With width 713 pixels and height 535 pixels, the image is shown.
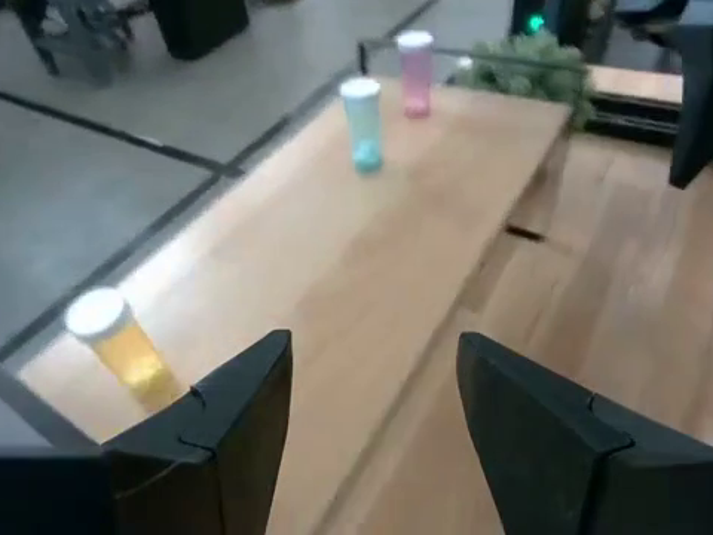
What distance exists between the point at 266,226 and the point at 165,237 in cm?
171.9

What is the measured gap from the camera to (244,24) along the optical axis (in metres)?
3.262

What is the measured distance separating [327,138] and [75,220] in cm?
203.6

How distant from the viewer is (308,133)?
0.414 meters

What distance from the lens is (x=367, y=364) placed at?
9.88 inches

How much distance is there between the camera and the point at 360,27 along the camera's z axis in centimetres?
310.3

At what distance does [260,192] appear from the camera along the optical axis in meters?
0.362

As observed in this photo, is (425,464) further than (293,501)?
Yes

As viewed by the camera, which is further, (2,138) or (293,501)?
(2,138)

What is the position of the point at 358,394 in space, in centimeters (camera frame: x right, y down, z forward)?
(0.1, 6.4, 24.0)

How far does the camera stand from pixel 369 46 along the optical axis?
47.8 centimetres

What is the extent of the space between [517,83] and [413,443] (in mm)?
356

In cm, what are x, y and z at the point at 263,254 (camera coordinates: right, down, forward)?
(-6.2, -0.8, 31.7)

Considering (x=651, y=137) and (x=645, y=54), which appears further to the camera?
(x=645, y=54)

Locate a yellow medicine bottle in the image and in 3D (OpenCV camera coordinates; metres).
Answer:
(124, 345), at (-0.108, 0.036, 0.219)

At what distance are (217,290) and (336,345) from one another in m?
0.090

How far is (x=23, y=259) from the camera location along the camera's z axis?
6.264ft

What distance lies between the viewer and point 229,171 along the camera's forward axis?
85.20 inches
